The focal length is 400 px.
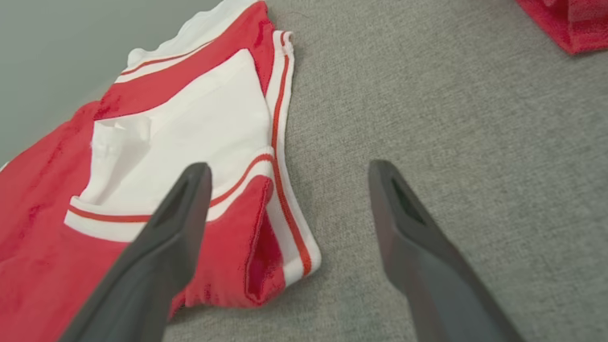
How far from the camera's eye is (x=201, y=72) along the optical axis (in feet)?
0.86

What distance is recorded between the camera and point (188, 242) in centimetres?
8.6

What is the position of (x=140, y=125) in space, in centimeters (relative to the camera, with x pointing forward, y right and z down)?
(24.6, -10.6, -2.9)

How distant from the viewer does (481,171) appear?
5.65 inches

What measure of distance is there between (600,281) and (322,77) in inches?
5.57

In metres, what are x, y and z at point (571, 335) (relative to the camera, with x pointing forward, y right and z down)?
(0.112, 0.071, 0.044)

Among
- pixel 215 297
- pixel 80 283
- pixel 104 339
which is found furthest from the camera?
pixel 80 283

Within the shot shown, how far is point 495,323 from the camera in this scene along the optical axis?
0.07 meters

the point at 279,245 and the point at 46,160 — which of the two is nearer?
the point at 279,245

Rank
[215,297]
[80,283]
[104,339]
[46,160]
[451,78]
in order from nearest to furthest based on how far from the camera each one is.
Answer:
[104,339]
[215,297]
[451,78]
[80,283]
[46,160]

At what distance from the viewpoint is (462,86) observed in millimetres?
164

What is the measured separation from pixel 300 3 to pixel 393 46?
101mm

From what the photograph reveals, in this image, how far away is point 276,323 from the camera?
0.15 meters

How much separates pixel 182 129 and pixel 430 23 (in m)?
0.15

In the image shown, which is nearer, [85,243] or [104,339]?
[104,339]

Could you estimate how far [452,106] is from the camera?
0.529 feet

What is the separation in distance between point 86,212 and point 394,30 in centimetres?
19.0

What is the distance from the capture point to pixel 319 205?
6.61 inches

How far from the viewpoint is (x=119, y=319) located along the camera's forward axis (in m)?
0.07

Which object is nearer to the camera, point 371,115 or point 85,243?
point 371,115

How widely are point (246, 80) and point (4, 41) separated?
68.4 cm

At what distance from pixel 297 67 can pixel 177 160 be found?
8.6 cm

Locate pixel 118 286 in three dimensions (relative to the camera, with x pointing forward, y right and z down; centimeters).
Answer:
(7.0, -3.3, 2.1)
